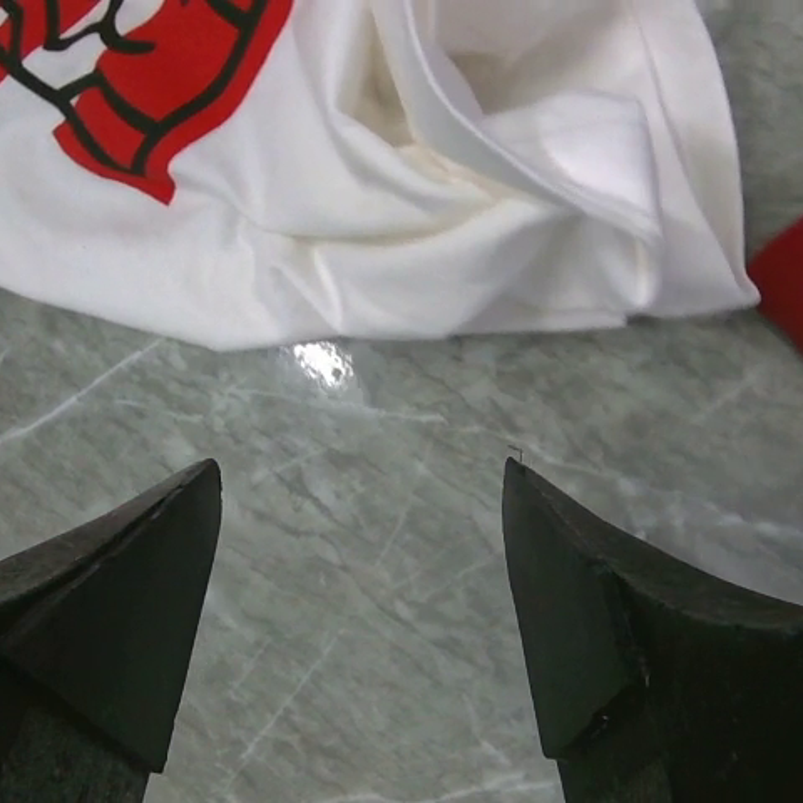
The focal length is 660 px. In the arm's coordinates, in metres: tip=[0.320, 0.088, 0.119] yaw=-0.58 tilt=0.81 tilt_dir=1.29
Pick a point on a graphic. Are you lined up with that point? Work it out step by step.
Graphic: at (169, 76)
Spot straight below the gripper: (452, 417)
Error right in the picture ≈ -0.115 m
Error up in the picture ≈ 0.134 m
Picture right, in the arm's axes = (cos(yaw), sin(yaw)) = (cos(-0.58), sin(-0.58)) = (0.836, -0.548)
Picture up, in the arm's axes = (-sin(yaw), cos(yaw)) = (0.548, 0.836)
Move = error right × picture right + error up × picture up = -0.115 × (0.836, -0.548) + 0.134 × (0.548, 0.836) = (-0.023, 0.175) m
Goal = tip + move = (0.320, 0.088) + (-0.023, 0.175) = (0.297, 0.263) m
Length of the move = √((-0.023)² + 0.175²) = 0.177 m
Lined up (within 0.02 m)? 0.177 ≥ 0.02, so no
